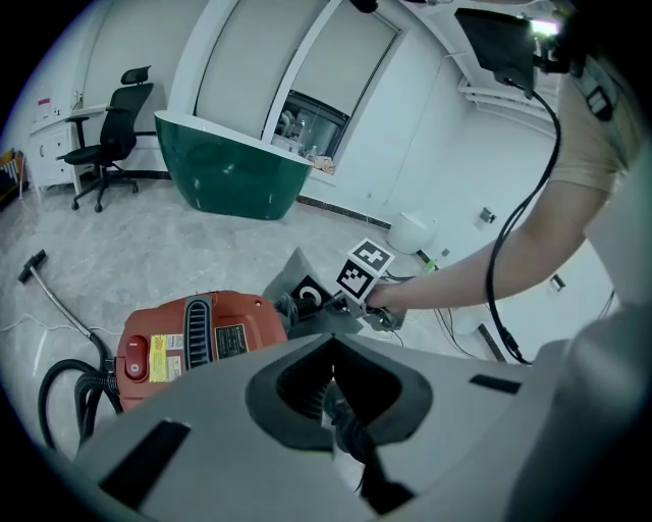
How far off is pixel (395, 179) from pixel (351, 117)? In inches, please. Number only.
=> 38.7
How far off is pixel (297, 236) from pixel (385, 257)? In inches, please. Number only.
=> 41.0
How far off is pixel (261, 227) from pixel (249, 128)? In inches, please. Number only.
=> 44.3
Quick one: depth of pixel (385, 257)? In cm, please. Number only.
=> 25.2
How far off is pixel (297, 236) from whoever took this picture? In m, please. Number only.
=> 1.216
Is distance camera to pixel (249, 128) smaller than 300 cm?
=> yes
